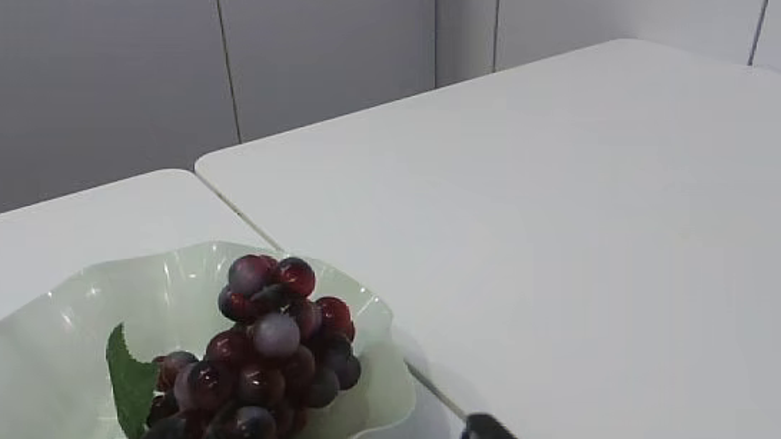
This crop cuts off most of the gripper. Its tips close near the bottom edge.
**Question:** Could you say whether the grapes near [259, 361] or the pale green plate near [10, 388] is closer to the end effector tips?
(A) the grapes (B) the pale green plate
**Answer:** (A)

